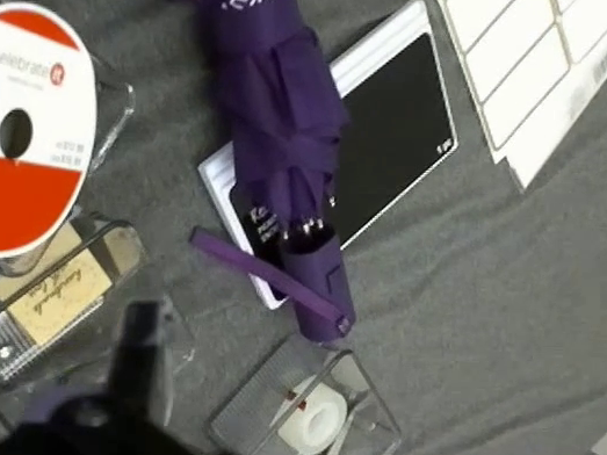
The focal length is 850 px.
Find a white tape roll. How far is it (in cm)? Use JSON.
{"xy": [311, 427], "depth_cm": 61.7}
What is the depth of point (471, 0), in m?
0.616
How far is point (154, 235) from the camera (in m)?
0.506
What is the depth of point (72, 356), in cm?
49.4
